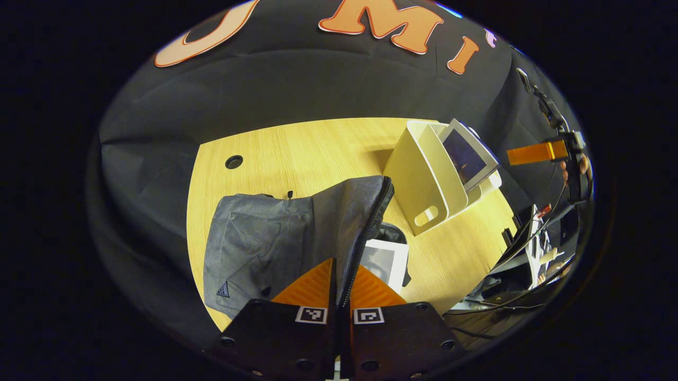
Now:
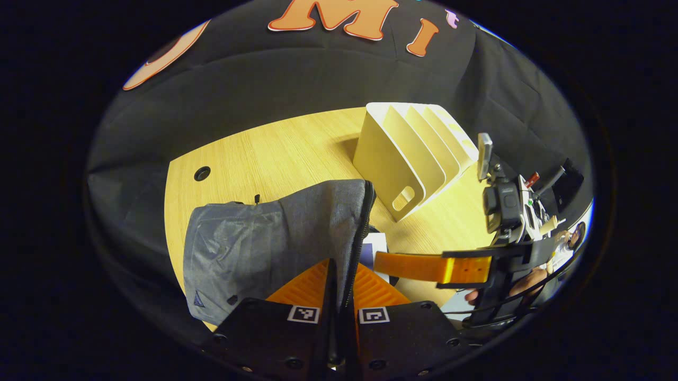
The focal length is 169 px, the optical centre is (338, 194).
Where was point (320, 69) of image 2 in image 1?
[364, 76]
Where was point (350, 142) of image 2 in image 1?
[382, 153]
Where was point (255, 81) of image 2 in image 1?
[299, 79]
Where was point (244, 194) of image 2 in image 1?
[276, 189]
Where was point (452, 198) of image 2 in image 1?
[467, 219]
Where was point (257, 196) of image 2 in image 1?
[290, 192]
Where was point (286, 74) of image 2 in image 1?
[330, 77]
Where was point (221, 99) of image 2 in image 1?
[262, 92]
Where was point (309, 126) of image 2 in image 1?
[344, 131]
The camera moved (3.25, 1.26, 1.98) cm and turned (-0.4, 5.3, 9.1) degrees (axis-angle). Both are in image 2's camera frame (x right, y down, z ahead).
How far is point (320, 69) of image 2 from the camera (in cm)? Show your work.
Match in image 1: (364, 76)
Lens distortion: too large to triangulate
Estimated depth ~ 39.5 cm
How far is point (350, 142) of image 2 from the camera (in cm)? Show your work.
Match in image 1: (382, 153)
Lens distortion: too large to triangulate
Estimated depth ~ 54.1 cm
